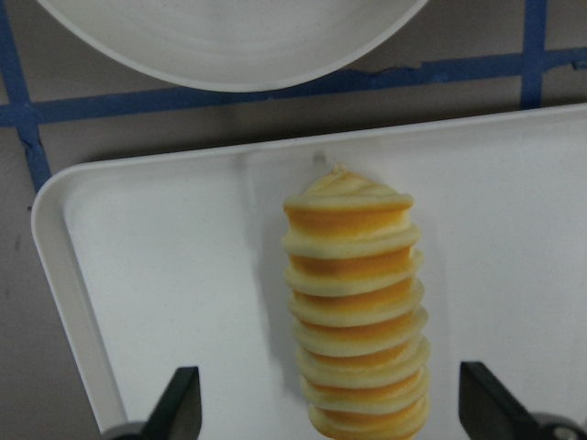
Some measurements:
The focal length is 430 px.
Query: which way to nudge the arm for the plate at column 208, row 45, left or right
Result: Aligning the TCP with the plate at column 208, row 45 requires a shift to the left.
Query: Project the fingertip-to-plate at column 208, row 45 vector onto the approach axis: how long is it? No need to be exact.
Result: In the pointing direction, the distance still to close between the jaws and the plate at column 208, row 45 is 4 centimetres.
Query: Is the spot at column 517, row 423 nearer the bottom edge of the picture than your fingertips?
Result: Yes.
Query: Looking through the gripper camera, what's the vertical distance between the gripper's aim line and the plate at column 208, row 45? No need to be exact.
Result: The up/down move of the end effector in its own frame that lines it up with the plate at column 208, row 45 is 13 centimetres up.
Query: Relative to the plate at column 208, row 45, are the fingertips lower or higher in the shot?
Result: The fingertips are lower in the shot.
